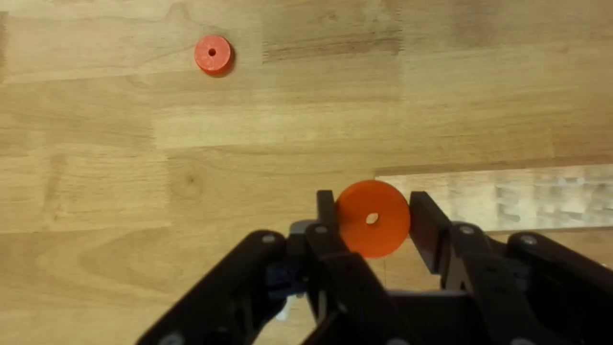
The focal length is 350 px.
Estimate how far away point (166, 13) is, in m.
0.352
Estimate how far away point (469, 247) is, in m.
0.112
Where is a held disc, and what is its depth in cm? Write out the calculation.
Location: (372, 240)
Edges: (370, 179), (377, 258)
Span in the image = sqrt((377 - 370)^2 + (258 - 179)^2) = 79 px
Real span ≈ 3.7 cm
Distance = focal length * real span / span in the image = 350 * 3.7 / 79 = 16.4 cm
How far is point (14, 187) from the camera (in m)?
0.353
